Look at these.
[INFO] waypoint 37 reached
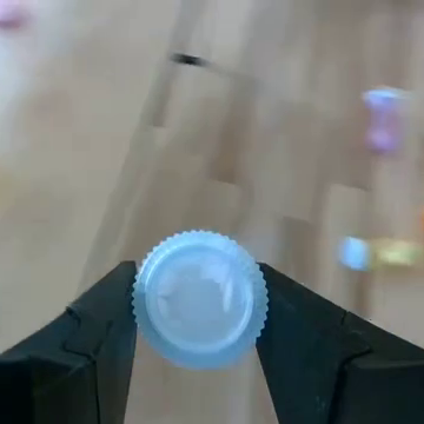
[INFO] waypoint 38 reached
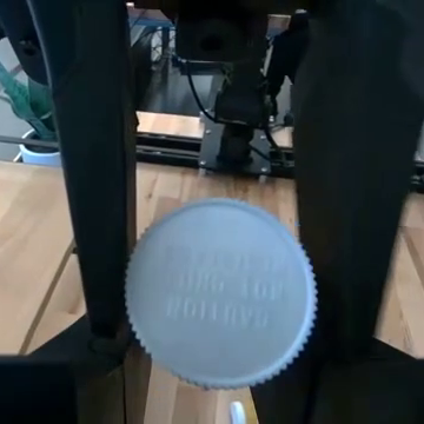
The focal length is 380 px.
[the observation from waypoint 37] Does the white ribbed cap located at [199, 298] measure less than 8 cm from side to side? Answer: Yep
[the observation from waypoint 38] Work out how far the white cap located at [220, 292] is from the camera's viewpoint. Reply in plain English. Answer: Maybe 6.2 cm.
